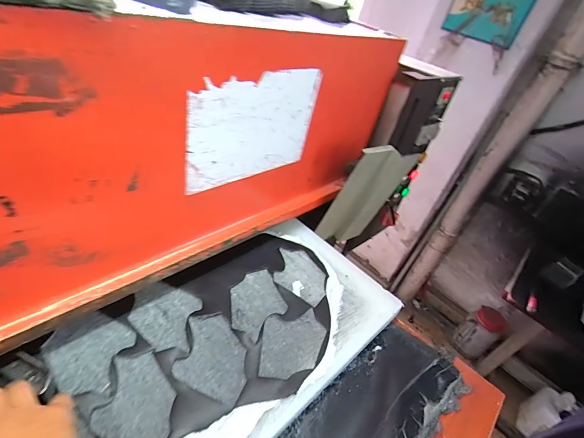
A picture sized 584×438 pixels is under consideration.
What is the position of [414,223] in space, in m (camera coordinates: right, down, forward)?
(0.661, 0.024, 1.807)

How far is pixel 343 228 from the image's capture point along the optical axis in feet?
2.868

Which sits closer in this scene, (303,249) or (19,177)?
(19,177)

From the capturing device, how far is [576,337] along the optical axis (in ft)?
3.716

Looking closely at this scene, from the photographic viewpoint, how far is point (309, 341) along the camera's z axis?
53.8 cm

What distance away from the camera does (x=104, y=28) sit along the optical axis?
29.3 cm

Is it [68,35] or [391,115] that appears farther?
[391,115]

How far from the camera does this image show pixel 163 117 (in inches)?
15.27

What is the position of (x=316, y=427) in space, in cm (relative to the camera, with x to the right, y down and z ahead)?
(3.4, 29.6, 47.6)

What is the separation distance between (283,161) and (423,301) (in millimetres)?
1877

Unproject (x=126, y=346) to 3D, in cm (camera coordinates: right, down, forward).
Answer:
(-23.0, 17.8, 46.6)

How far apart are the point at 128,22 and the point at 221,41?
106 mm

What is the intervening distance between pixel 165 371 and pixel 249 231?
0.868 ft

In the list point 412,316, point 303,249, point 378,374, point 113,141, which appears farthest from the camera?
point 412,316

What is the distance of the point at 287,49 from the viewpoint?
466 mm

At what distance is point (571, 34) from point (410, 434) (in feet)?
4.200

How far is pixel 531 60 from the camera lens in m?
1.215

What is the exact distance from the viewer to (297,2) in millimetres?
577

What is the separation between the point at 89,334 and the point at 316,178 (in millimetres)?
481

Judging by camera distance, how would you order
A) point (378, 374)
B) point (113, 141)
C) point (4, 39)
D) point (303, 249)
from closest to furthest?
point (4, 39) < point (113, 141) < point (378, 374) < point (303, 249)

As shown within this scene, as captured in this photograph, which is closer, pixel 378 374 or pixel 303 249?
pixel 378 374

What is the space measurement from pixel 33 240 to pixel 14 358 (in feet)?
0.520

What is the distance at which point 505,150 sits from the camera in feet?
4.523
